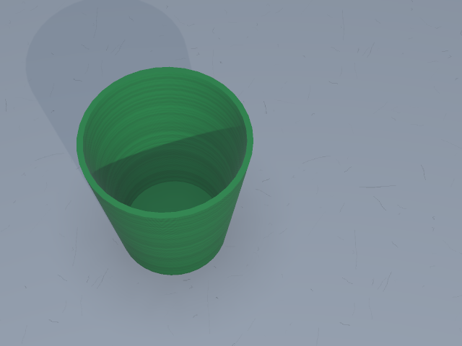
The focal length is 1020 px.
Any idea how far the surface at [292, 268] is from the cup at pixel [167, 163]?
My estimate is 9.0 centimeters.
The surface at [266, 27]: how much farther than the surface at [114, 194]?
My estimate is 9.5 centimeters.
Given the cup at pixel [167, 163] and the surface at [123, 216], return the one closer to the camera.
The surface at [123, 216] is in front.
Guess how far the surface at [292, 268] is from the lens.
Close to 55.8 centimeters.
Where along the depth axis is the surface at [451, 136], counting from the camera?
It's 60.0 centimeters away.
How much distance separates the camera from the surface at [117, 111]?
Estimated at 51.5 centimeters.
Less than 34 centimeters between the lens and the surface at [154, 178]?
No.
